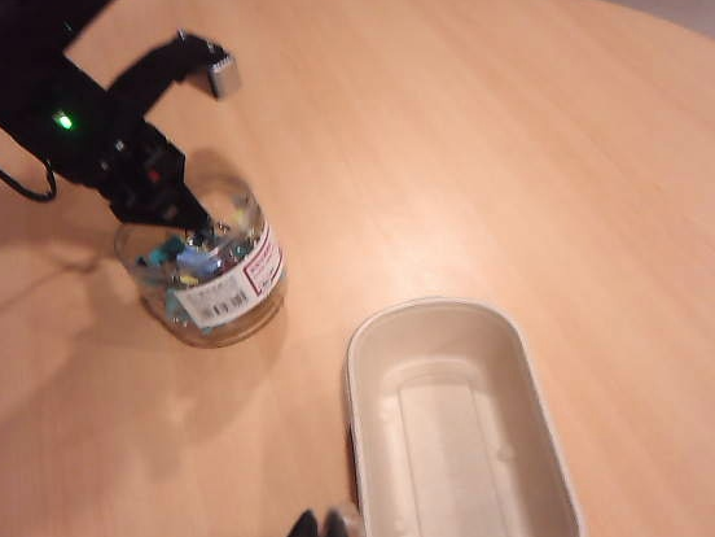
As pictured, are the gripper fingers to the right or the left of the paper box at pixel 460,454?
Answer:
left
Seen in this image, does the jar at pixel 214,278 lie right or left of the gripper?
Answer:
left
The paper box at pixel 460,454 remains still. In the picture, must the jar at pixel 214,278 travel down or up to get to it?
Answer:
down
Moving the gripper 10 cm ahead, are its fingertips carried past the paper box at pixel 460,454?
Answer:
no
